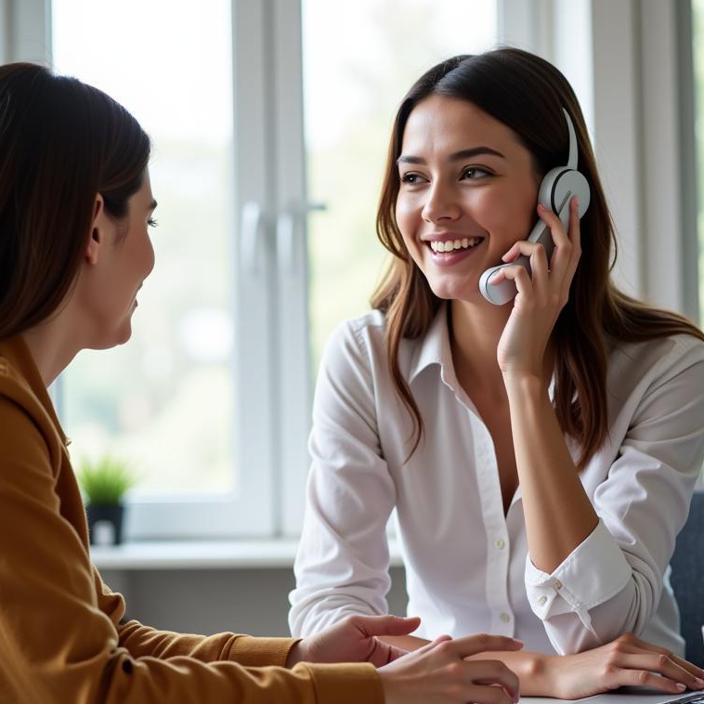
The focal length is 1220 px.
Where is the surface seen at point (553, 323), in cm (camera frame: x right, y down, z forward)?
(29, -4, 176)

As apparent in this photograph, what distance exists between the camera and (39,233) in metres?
1.19

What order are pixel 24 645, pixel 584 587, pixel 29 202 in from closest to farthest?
pixel 24 645, pixel 29 202, pixel 584 587

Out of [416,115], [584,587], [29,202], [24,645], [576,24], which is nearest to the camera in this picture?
[24,645]

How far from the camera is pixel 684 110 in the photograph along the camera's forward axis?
2.94 meters

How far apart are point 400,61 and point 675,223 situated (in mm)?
768

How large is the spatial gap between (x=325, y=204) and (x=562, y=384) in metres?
1.28

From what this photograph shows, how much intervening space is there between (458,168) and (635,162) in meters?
1.08

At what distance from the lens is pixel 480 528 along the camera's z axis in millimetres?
1816

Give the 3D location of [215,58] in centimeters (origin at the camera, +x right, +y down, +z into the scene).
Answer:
(-34, -72, 297)

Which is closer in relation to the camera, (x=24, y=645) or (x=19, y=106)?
(x=24, y=645)

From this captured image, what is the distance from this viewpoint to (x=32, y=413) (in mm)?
1094

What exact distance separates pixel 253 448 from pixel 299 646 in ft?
5.39

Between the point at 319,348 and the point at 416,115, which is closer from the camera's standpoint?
the point at 416,115

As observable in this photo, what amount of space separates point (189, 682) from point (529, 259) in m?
0.95

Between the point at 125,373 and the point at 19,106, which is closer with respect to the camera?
the point at 19,106

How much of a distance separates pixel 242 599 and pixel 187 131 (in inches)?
44.7

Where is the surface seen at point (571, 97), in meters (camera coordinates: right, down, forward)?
(0.34, -0.39, 1.89)

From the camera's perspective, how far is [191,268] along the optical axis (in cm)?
299

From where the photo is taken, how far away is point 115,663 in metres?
1.03

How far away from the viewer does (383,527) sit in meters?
1.79

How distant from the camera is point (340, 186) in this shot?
298 cm

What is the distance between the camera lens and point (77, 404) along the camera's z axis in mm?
3017
